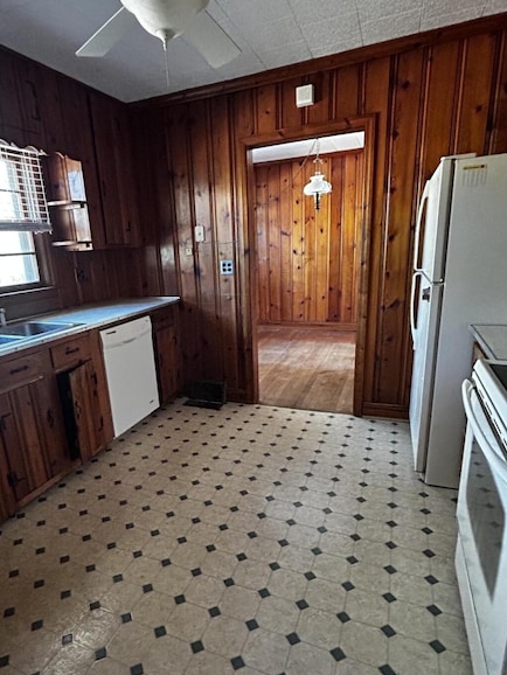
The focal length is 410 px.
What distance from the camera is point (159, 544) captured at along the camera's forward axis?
194 centimetres

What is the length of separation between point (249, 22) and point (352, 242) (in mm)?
4054

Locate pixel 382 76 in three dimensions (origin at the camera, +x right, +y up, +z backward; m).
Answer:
(0.83, 1.73, -2.99)

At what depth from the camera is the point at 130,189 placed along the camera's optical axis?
3.57 metres

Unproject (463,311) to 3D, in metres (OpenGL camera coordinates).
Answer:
(1.03, 0.12, -2.21)

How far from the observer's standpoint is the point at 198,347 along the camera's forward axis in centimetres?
386

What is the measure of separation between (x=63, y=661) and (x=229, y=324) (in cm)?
276

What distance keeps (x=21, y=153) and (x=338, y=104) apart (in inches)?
88.9

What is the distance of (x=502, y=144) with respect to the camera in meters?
2.85

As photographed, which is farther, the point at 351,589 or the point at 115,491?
the point at 115,491

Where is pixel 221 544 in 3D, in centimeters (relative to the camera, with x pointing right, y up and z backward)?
(-17, -103, -195)

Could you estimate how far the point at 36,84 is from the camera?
107 inches

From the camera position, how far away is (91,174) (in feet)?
10.3

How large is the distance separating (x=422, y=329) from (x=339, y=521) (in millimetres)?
1188

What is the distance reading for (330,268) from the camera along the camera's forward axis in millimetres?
6418

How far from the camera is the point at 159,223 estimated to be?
378 cm

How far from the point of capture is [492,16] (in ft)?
8.85

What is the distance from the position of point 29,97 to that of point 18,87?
0.31ft

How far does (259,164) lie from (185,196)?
3.07 metres

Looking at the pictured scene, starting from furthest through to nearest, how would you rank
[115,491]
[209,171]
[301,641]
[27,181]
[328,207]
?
[328,207] > [209,171] > [27,181] > [115,491] > [301,641]

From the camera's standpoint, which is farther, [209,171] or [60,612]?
[209,171]

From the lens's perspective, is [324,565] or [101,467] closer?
[324,565]

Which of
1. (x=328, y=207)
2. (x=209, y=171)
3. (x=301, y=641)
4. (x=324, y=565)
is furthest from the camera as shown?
(x=328, y=207)
